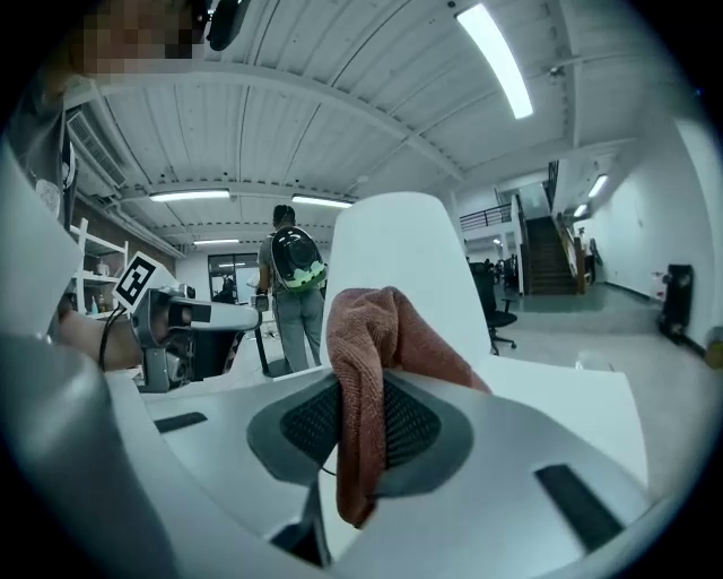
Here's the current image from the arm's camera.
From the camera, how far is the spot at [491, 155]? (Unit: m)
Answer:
1.972 meters
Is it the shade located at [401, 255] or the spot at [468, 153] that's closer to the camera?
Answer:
The shade located at [401, 255]
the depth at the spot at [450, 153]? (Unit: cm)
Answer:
209.2 centimeters
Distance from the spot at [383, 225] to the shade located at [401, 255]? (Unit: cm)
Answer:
3.4 centimeters
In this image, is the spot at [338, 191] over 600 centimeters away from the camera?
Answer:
No
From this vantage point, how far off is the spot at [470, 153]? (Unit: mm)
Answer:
2024 millimeters
